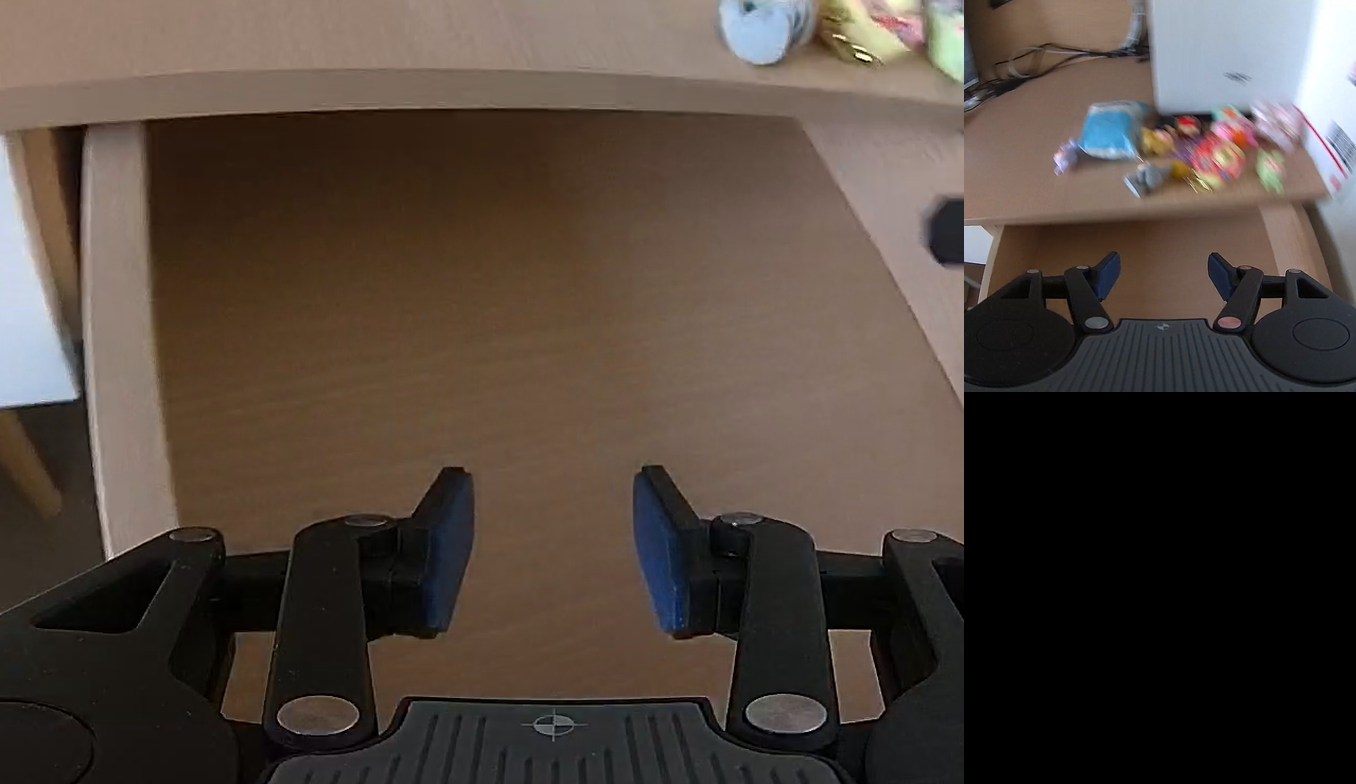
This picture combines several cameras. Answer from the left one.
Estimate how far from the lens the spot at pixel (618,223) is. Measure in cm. 37.1 cm
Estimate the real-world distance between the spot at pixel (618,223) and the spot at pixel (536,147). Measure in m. 0.056 m
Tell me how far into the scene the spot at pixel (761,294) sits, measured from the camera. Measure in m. 0.378 m
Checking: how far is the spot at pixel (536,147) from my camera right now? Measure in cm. 37.7 cm
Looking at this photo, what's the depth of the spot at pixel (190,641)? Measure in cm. 7.8 cm
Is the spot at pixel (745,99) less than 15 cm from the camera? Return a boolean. false
